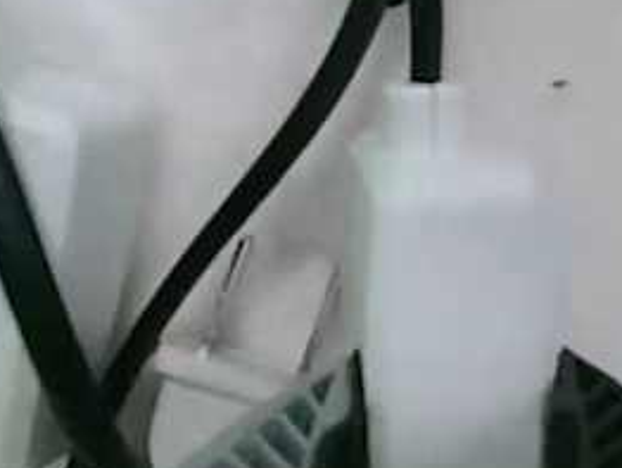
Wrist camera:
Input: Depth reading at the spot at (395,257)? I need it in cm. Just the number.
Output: 10.8
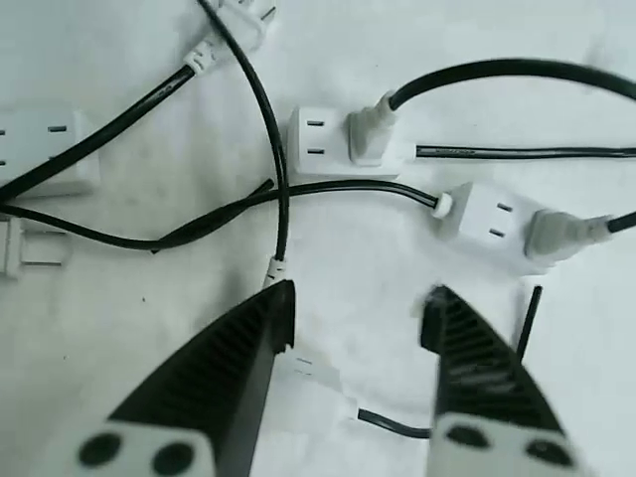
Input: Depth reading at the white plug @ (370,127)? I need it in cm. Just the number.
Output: 16.3
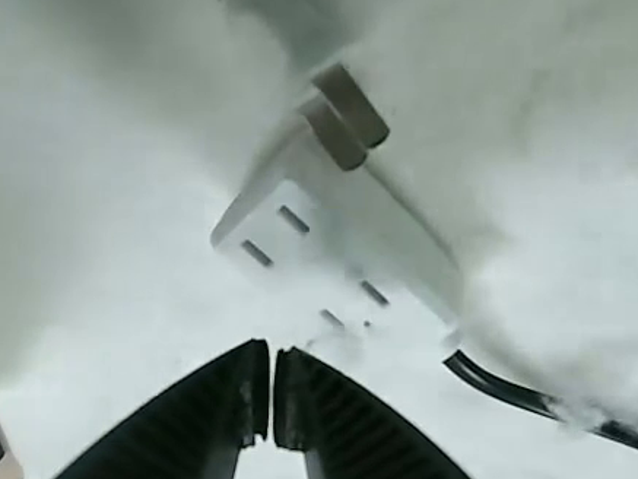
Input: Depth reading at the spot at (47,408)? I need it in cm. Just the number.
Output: 21.0
